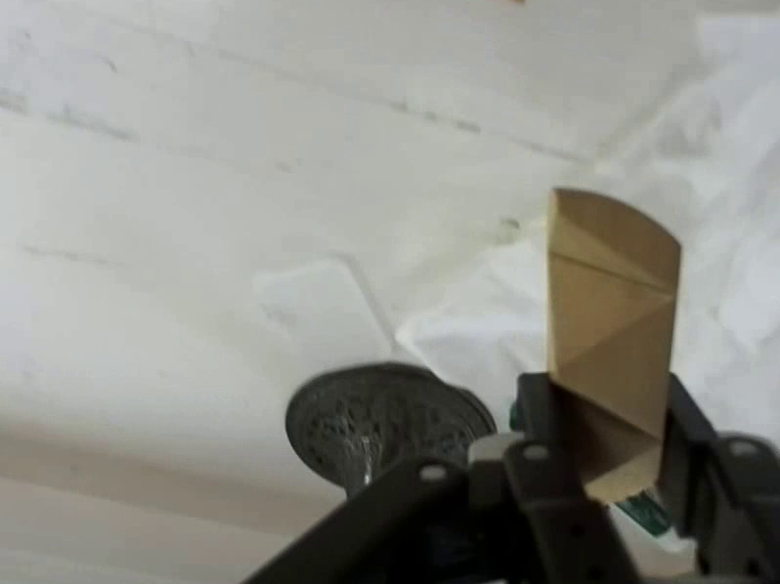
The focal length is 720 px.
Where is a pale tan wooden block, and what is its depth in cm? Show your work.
Pixel: (615, 304)
Edges: (613, 199), (613, 501)
Size in pixels = 501 - 199 = 302 px
Real size ≈ 6.5 cm
Distance = focal length · real size / size in pixels = 720 · 6.5 / 302 = 15.5 cm
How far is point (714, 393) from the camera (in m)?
0.281
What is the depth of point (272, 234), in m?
0.248
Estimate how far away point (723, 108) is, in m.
0.201
